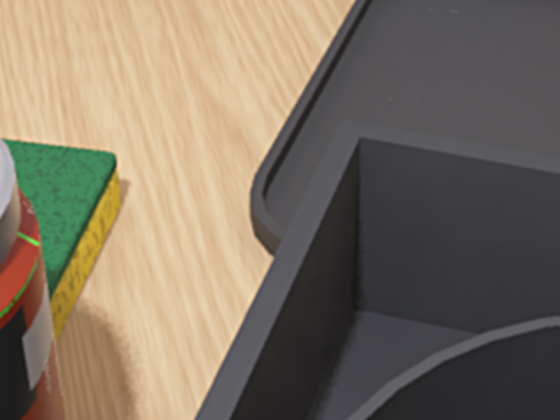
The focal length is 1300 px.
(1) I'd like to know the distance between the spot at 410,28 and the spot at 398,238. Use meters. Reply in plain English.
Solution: Close to 0.205 m.
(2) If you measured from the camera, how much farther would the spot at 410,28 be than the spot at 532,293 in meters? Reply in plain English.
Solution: Roughly 0.185 m farther from the camera.
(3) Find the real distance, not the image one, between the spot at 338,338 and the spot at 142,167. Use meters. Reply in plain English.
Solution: Around 0.127 m.
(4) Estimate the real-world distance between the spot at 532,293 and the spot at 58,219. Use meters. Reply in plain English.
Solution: Approximately 0.164 m.
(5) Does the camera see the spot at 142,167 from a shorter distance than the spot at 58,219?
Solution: Nope.
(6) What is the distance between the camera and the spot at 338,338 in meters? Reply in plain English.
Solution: The camera is 0.441 m from the spot at 338,338.
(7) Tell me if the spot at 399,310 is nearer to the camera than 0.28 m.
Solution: Nope.
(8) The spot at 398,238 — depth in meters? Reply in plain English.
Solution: 0.429 m, roughly.
